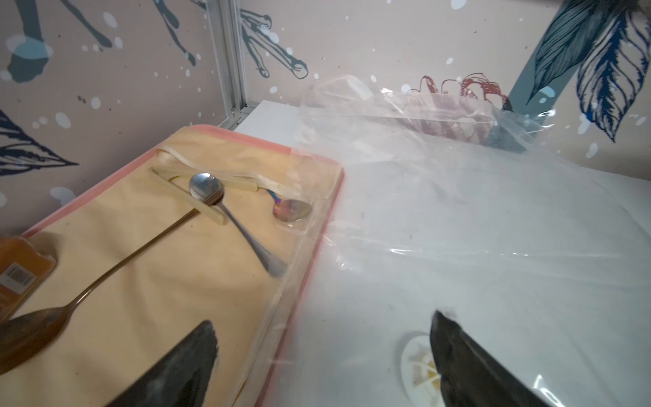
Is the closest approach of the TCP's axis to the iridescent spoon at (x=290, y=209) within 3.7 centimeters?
no
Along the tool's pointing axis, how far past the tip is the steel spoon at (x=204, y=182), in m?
0.197 meters
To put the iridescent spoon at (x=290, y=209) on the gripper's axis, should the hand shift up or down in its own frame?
down
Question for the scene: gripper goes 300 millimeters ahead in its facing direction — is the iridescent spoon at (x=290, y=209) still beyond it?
no
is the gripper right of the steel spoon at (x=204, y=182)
yes
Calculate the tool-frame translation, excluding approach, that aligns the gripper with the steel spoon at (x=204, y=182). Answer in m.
0.147 meters to the left, 0.023 meters down
